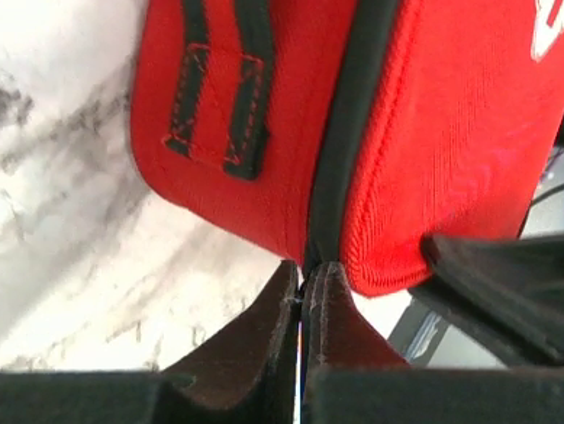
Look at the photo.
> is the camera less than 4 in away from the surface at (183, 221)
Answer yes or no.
no
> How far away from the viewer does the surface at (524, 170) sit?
10.0 in
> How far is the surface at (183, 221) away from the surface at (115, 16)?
3.4 in
